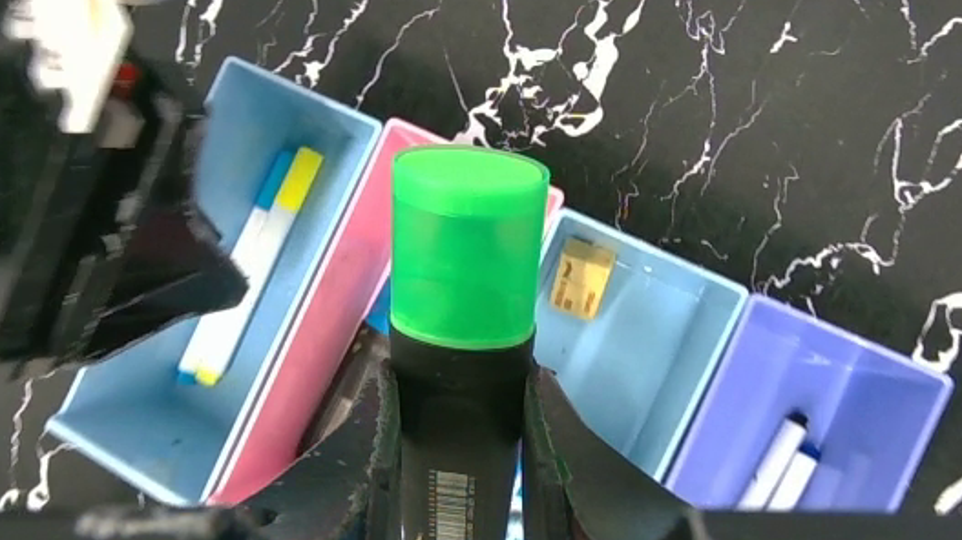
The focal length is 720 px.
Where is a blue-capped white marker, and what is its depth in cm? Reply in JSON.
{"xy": [285, 186], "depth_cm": 34.0}
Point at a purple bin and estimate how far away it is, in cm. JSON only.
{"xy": [875, 405], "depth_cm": 28.7}
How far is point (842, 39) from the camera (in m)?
0.321
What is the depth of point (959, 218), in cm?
31.1
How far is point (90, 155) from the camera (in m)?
0.169
